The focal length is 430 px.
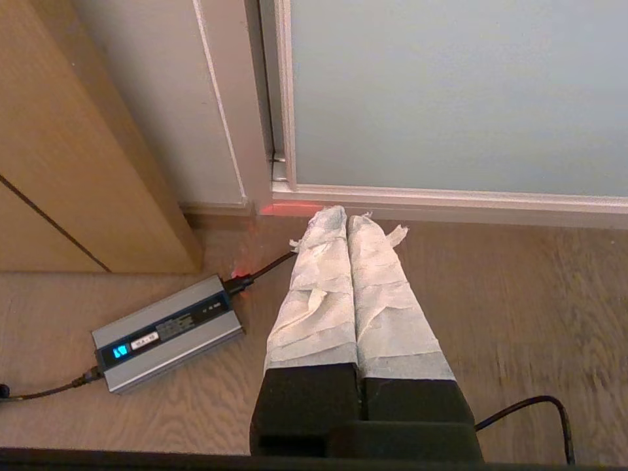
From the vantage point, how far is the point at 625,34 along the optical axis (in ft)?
1.58

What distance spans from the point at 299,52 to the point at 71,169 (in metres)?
0.29

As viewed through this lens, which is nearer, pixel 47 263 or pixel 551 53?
pixel 551 53

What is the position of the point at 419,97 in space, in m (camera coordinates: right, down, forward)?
(0.138, -0.183, 0.568)

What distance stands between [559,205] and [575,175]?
80mm

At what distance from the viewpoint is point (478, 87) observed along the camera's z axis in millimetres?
551

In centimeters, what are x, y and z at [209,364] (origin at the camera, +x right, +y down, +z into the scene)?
(-17.7, 21.5, 70.0)

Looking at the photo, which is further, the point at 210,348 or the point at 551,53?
the point at 210,348

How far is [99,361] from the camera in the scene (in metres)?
0.65

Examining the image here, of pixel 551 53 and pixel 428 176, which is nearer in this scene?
pixel 551 53

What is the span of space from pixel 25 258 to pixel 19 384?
211 millimetres

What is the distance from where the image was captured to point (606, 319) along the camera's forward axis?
759 mm

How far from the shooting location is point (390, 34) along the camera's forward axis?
0.48m

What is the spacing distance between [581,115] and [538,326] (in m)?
0.36

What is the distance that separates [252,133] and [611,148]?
1.778 feet

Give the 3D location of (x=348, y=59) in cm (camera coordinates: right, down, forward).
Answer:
(4.1, -21.2, 51.5)

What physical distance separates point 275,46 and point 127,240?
344 mm

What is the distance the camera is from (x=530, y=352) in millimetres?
728

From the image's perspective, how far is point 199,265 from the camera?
29.58 inches

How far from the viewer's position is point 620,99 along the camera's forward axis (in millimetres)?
566

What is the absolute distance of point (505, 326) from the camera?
747 millimetres
